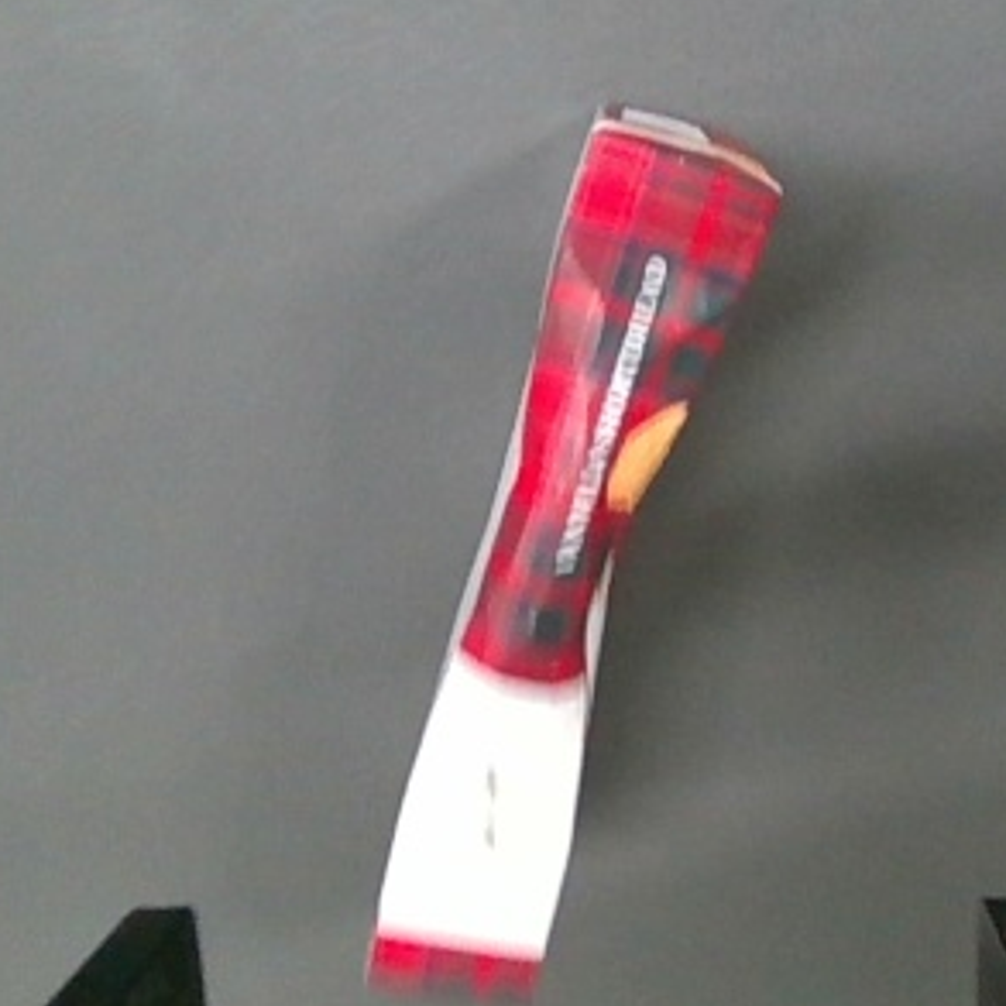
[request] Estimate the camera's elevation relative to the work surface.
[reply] 36.8 cm
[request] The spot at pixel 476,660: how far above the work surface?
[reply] 9.3 cm
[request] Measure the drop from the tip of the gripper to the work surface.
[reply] 22.9 cm
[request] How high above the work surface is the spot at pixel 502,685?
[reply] 9.5 cm
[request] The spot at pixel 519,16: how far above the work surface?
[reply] 0.0 cm
